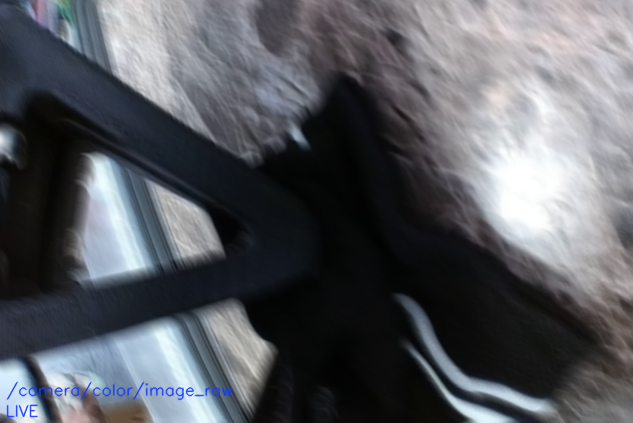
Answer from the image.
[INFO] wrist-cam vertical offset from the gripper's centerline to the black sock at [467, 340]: up by 3.4 centimetres
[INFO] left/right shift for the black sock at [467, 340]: right by 3.0 centimetres
